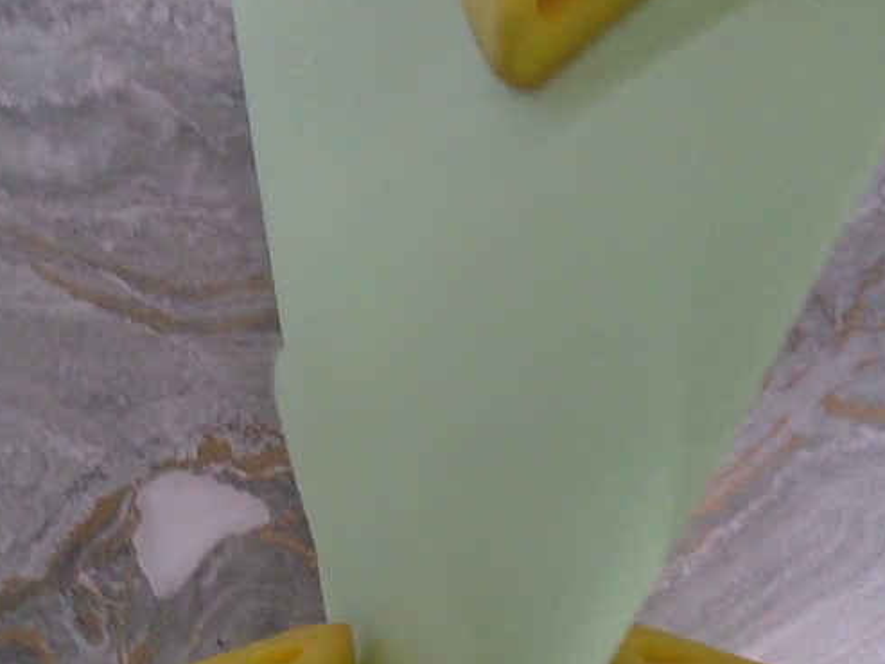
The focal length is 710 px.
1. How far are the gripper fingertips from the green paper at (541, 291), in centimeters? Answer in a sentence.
From the fingertips, the distance to the green paper at (541, 291) comes to 4.9 cm.
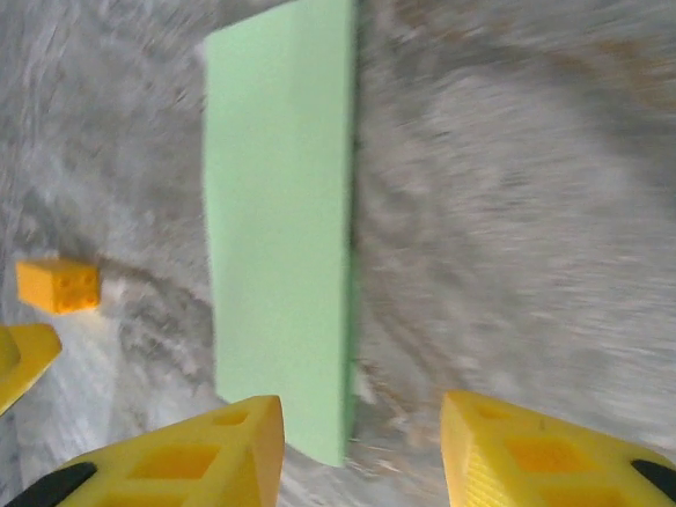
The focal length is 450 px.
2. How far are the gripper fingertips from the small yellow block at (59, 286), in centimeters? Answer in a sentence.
From the fingertips, the distance to the small yellow block at (59, 286) comes to 32.2 cm.
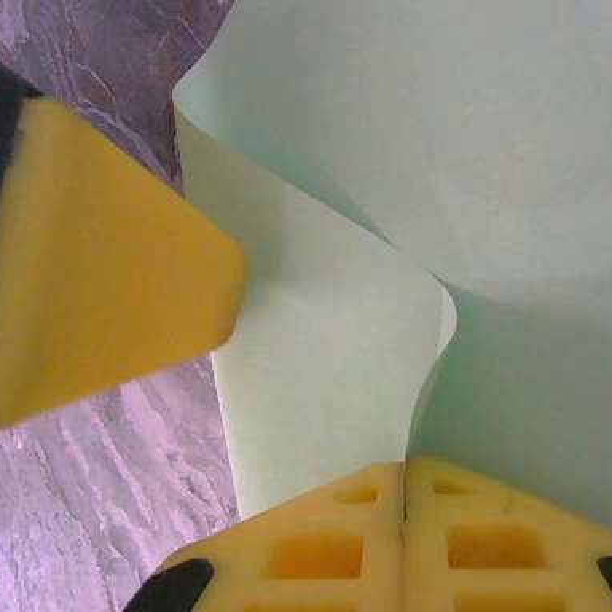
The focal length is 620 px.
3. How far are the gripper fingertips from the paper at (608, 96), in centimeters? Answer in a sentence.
From the fingertips, the distance to the paper at (608, 96) comes to 6.3 cm.
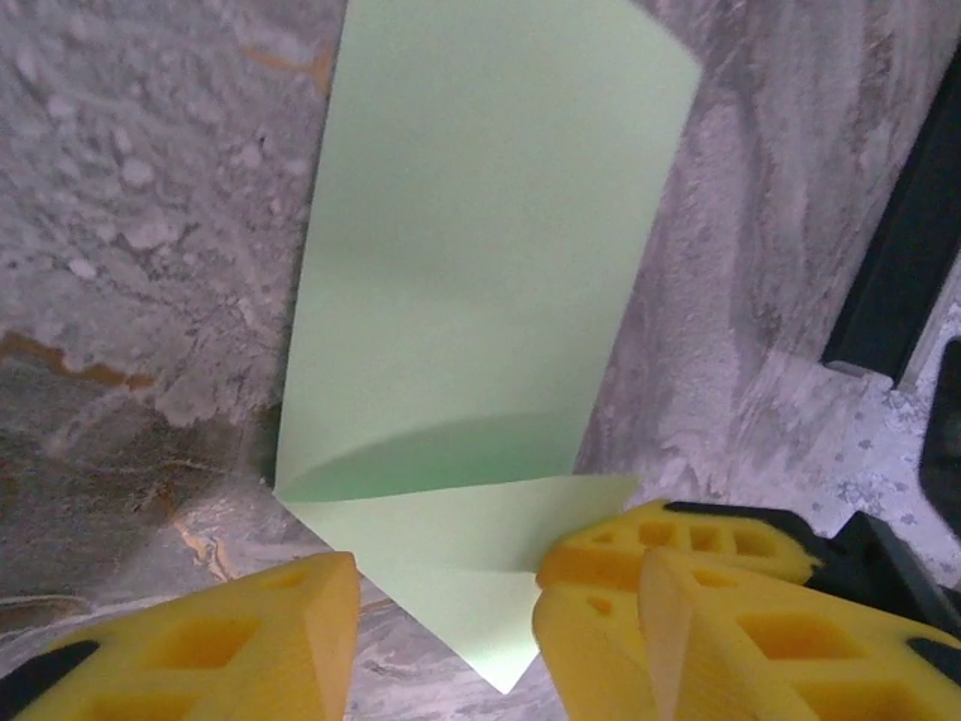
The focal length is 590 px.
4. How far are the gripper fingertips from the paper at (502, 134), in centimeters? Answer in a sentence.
From the fingertips, the distance to the paper at (502, 134) comes to 8.1 cm.
